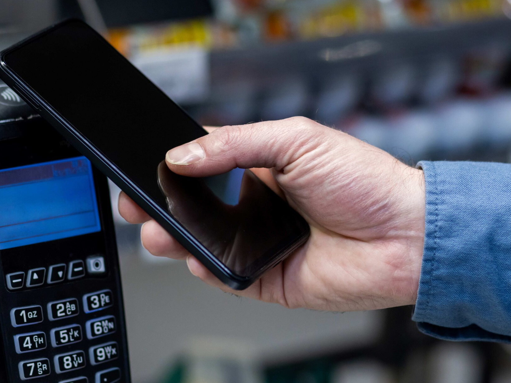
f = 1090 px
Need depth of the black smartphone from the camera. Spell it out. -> fifty-two centimetres
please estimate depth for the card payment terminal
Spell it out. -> forty-seven centimetres
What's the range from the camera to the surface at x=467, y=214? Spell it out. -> fifty-four centimetres
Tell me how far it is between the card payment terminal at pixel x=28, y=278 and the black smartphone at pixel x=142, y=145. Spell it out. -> nine centimetres
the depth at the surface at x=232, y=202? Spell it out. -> fifty-five centimetres
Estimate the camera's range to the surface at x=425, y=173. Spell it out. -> fifty-five centimetres
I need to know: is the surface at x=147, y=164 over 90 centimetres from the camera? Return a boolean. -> false
